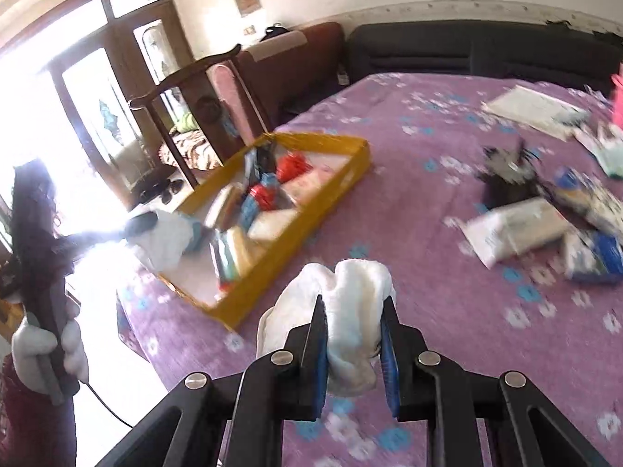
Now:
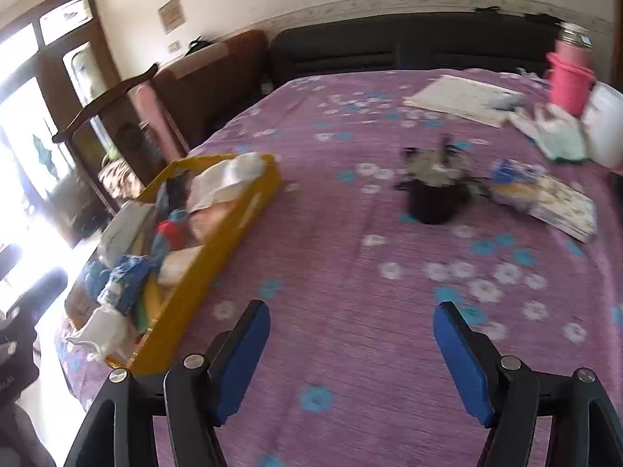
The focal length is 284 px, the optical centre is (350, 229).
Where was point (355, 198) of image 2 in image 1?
[437, 185]
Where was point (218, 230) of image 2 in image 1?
[313, 198]
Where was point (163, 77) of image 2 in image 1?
[243, 58]
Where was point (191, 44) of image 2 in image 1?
[267, 29]
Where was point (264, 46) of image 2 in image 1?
[341, 39]
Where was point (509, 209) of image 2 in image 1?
[568, 211]
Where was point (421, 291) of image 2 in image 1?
[491, 268]
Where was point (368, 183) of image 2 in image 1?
[449, 174]
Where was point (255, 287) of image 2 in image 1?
[345, 250]
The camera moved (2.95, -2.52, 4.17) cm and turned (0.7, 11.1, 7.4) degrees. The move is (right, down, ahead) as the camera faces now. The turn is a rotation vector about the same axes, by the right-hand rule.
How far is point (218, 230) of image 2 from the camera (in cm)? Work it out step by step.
In image 1: (313, 198)
Lens distortion: too large to triangulate
Depth by eye ≈ 26.8 cm
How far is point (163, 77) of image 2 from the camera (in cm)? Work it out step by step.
In image 1: (243, 58)
Lens distortion: too large to triangulate
Depth by eye ≈ 100.5 cm
